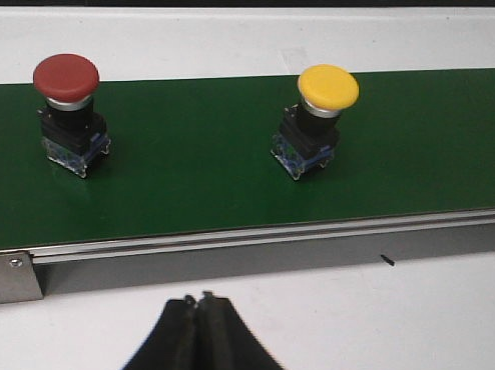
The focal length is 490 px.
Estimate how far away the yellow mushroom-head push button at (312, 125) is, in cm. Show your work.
Actual size ≈ 8.3 cm
Edges: (290, 175), (338, 67)
Apparent size = √((338 - 290)² + (175 - 67)²) = 118 px
Depth = focal length · actual size / apparent size = 490 · 8.3 / 118 = 34.5 cm
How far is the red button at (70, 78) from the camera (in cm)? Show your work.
Actual size ≈ 3.6 cm
Edges: (33, 78), (98, 78)
Apparent size = 98 - 33 = 65 px
Depth = focal length · actual size / apparent size = 490 · 3.6 / 65 = 27.1 cm
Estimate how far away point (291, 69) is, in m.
0.533
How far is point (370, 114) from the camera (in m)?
0.402
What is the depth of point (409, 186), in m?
0.363
